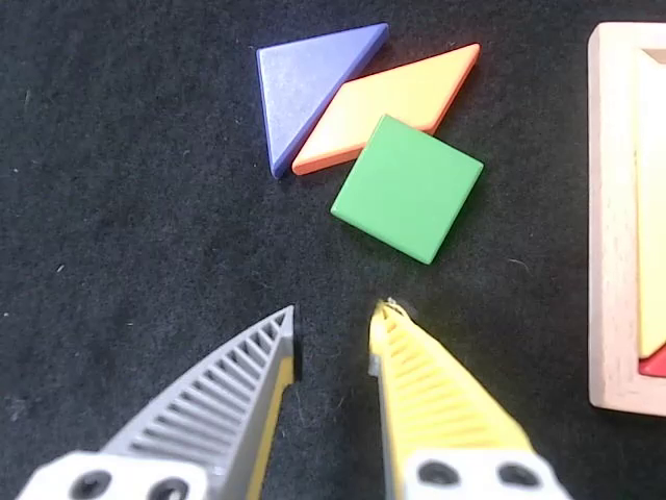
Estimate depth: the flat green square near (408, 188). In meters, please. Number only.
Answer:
0.144
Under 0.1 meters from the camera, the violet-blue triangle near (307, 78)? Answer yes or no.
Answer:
No.
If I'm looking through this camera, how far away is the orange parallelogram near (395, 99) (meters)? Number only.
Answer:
0.155
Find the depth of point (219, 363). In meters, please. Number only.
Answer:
0.109
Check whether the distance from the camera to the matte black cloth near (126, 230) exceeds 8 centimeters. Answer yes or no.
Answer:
Yes.
